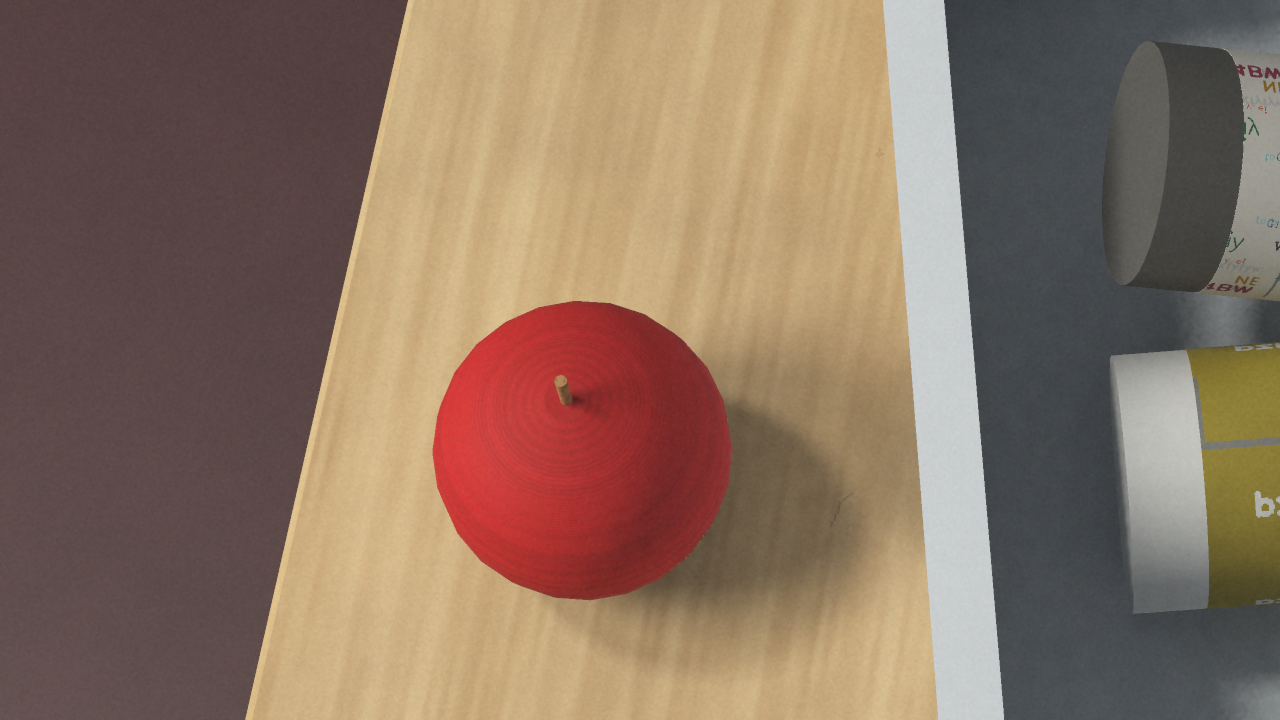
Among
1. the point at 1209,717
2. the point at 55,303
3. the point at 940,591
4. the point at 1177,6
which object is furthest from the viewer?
the point at 55,303

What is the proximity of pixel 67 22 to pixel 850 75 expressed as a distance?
0.973 m

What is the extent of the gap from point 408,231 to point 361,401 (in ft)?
0.136

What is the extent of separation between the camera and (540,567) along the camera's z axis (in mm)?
797

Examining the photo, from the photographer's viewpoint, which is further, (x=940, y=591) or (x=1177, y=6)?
(x=1177, y=6)

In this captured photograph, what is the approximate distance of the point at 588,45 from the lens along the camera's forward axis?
0.883 m

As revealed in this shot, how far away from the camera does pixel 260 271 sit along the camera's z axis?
5.693 feet

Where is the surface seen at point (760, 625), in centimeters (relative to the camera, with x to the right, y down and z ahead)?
(2.5, 5.6, 82.7)

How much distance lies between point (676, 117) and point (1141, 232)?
0.138 meters

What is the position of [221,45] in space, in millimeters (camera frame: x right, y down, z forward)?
(-190, -143, 1780)

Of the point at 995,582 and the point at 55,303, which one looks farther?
the point at 55,303

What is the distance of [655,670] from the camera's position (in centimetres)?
82.6

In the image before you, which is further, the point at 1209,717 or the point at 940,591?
the point at 1209,717

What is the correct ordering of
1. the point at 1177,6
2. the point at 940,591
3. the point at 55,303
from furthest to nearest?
the point at 55,303 → the point at 1177,6 → the point at 940,591

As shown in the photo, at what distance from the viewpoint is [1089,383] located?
837mm

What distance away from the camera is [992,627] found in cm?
74.3

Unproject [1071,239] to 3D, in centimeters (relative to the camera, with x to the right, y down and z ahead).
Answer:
(9.4, -2.6, 85.0)

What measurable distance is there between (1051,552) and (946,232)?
8.6 cm

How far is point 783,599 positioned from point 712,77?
0.408ft

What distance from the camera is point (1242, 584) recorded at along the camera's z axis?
0.782m

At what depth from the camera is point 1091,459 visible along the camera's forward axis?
831 mm

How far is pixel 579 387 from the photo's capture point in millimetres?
790

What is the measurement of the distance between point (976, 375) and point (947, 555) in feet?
0.321
